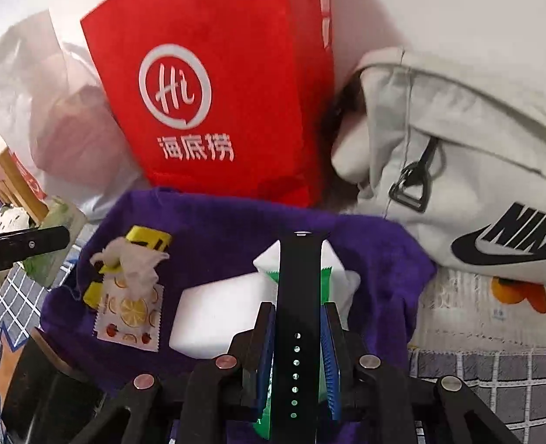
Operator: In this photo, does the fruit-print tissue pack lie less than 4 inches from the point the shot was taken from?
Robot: no
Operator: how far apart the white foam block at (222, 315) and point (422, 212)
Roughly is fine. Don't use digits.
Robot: seven inches
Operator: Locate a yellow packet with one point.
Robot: (148, 239)
